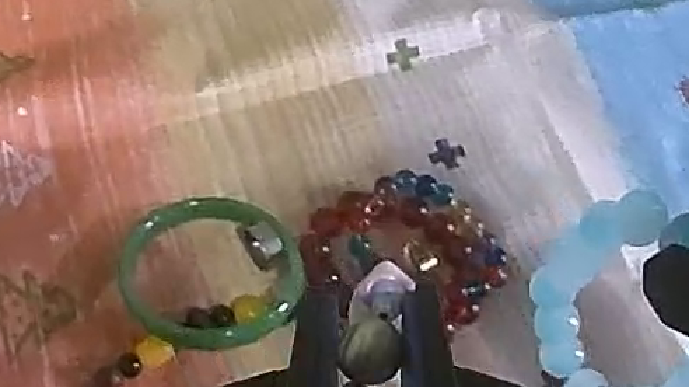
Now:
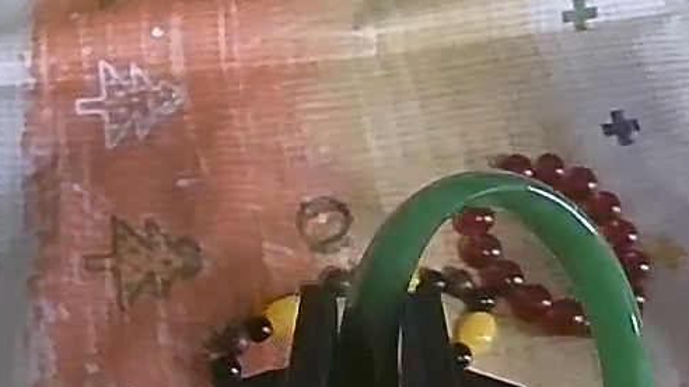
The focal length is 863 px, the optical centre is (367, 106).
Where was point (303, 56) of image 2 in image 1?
[153, 122]
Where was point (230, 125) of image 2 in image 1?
[92, 188]
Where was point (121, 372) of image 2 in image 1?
out of view
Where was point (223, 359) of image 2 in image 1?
out of view
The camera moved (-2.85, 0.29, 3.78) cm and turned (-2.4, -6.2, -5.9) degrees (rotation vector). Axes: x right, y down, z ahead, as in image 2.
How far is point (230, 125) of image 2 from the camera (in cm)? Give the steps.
Same point in image 1: (92, 188)
Lens distortion: too large to triangulate
Estimated depth ≈ 32.7 cm
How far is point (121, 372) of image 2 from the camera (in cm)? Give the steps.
Same point in image 1: out of view, so can't triangulate
Estimated depth ≈ 26.3 cm
